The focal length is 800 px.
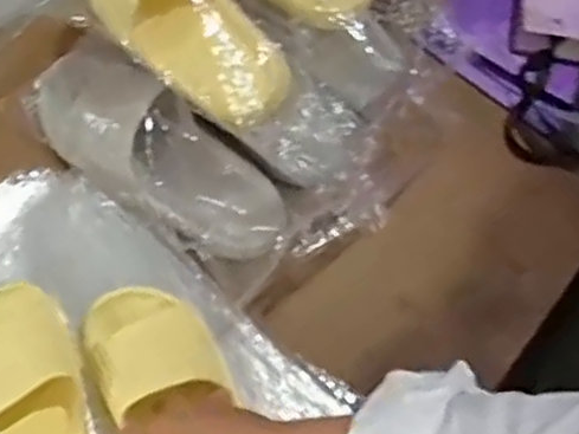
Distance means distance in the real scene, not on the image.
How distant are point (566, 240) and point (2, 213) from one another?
0.56m

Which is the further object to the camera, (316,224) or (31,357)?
(316,224)

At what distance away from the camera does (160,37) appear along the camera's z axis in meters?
0.68

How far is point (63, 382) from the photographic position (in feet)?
2.04

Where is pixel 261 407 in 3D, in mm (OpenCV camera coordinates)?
(-26, 156, 690)

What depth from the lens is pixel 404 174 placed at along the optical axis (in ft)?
2.70

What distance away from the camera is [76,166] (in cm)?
76.9

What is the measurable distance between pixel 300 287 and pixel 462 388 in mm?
279

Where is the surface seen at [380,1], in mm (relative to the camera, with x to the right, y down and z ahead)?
(85, -203, 745)

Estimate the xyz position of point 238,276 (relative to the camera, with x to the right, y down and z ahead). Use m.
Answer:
(-0.046, 0.051, 0.715)

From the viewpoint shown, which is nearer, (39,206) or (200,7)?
(200,7)

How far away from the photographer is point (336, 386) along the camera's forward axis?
707mm

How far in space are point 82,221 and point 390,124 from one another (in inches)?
12.25

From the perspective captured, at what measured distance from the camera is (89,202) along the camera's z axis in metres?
0.75

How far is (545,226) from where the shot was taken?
0.85 meters

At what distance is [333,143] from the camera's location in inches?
26.56

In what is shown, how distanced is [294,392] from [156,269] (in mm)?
164

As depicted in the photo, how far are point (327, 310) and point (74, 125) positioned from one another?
11.92 inches

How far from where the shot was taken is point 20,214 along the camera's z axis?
0.73 metres

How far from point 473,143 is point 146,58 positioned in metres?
0.34

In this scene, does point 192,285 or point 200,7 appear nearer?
point 200,7
